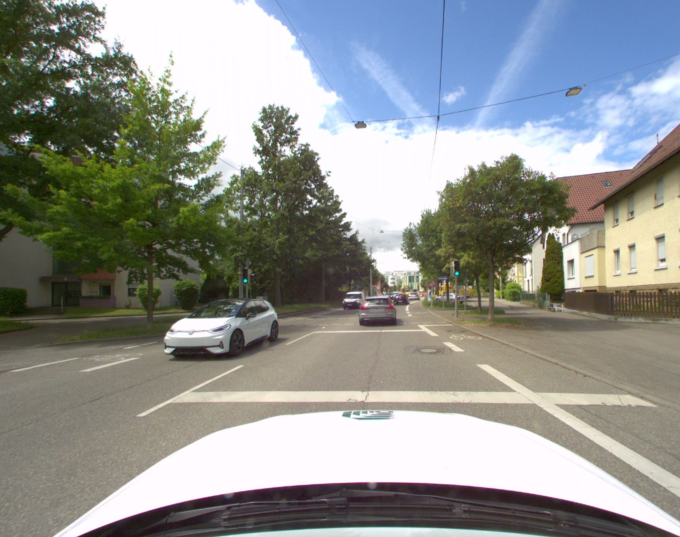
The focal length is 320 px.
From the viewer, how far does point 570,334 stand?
10.2 metres

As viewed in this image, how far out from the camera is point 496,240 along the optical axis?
1327cm

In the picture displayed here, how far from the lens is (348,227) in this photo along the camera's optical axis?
129ft

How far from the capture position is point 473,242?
16175 mm

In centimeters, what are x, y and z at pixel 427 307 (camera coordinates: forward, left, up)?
(2835, -811, -358)

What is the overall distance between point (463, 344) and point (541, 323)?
25.2 feet

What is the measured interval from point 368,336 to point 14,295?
2693 cm

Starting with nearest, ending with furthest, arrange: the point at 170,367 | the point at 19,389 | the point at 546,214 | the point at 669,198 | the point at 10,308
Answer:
the point at 19,389 → the point at 170,367 → the point at 546,214 → the point at 669,198 → the point at 10,308

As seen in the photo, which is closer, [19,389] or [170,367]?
[19,389]

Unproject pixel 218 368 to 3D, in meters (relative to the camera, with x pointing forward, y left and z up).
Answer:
(7.16, 2.69, -2.21)

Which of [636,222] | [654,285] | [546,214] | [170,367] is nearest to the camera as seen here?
[170,367]

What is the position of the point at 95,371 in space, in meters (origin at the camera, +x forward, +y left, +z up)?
(7.33, 5.39, -2.29)

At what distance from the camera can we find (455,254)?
2053 centimetres

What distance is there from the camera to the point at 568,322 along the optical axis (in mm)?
13454

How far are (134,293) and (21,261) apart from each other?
811 centimetres

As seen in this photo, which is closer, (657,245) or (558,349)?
(558,349)

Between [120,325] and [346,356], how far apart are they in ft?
53.4

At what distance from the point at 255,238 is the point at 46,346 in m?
14.0

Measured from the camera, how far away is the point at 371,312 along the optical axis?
577 inches

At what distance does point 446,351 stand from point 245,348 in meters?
5.59

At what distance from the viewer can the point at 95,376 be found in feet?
22.5

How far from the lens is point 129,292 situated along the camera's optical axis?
3052 cm
